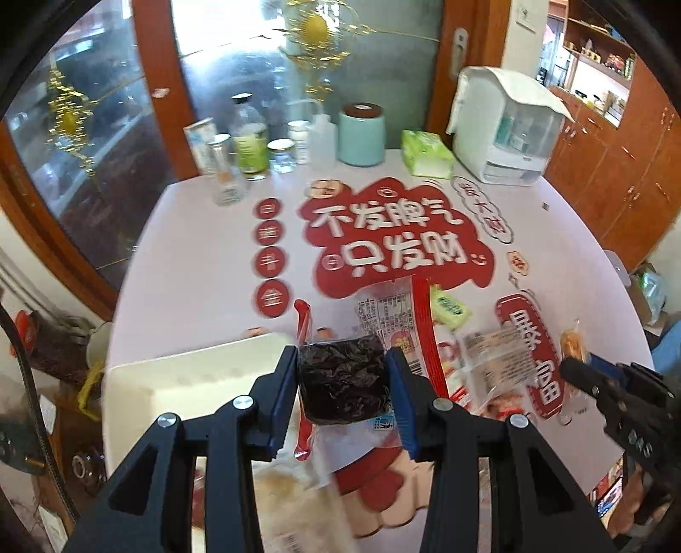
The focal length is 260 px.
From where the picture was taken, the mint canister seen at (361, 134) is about 47.0 centimetres away.
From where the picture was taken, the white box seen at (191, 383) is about 27.3 centimetres away.
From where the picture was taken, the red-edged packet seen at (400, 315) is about 12.0 centimetres away.
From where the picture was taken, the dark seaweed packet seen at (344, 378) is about 9.8 centimetres away.
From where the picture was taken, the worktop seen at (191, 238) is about 42.3 centimetres away.
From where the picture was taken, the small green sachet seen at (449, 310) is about 32.6 centimetres away.
